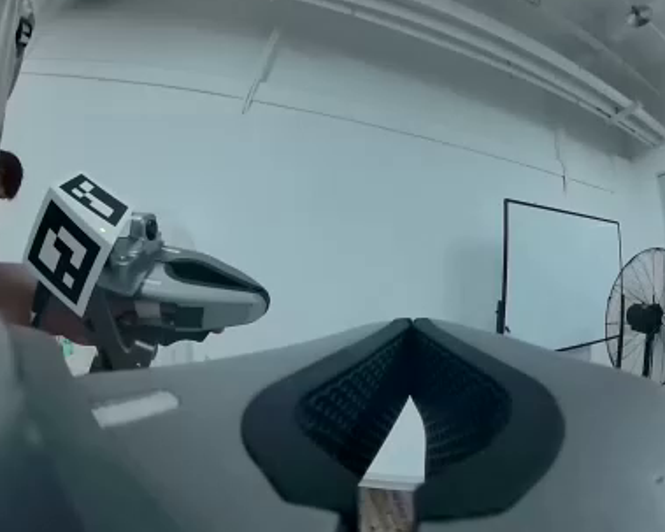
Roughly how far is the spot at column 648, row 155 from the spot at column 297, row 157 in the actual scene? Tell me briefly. I'd say 3.5 m.
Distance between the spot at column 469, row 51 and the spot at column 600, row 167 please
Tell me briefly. Straight line: 1.8 m.
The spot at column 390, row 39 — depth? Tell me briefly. The camera is 1.5 m from the spot at column 390, row 39.
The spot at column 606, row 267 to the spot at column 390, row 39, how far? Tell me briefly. ~2.4 m
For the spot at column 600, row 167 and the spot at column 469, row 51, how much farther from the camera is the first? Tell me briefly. My estimate is 0.4 m.
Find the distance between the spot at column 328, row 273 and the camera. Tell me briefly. I'd estimate 1.5 m.
